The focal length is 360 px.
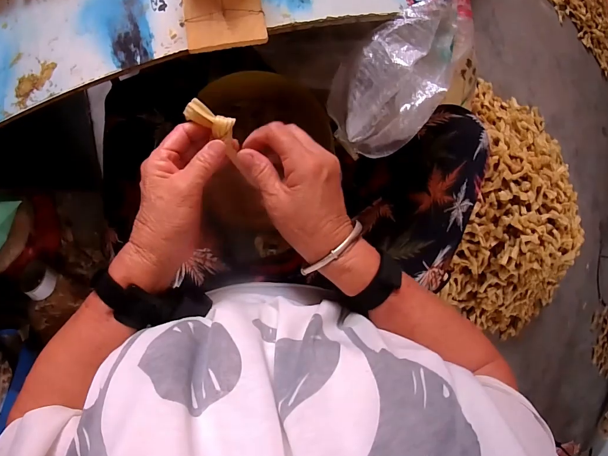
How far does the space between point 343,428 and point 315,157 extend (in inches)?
8.16

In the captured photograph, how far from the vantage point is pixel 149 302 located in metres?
0.278

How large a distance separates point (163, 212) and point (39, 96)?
7.35 inches

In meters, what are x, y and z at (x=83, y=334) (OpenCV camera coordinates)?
(-0.180, 0.091, 0.253)

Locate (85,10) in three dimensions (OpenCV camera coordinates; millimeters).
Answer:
(-209, -231, 272)

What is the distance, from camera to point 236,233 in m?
0.520

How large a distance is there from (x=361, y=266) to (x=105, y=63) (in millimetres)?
302

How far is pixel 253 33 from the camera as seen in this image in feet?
0.968

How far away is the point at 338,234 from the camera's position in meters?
0.305

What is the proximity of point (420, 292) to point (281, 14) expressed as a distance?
0.952 ft

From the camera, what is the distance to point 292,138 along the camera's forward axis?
11.91 inches

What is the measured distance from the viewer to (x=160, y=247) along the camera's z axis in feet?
0.900

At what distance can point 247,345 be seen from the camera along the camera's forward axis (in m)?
0.240

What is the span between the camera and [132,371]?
0.210m

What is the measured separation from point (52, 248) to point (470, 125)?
0.863 meters

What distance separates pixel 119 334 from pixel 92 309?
0.107 ft

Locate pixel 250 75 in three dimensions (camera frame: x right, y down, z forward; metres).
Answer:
(-0.085, -0.270, 0.598)

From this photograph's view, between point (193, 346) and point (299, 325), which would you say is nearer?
point (193, 346)

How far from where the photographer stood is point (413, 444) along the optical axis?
0.538 ft
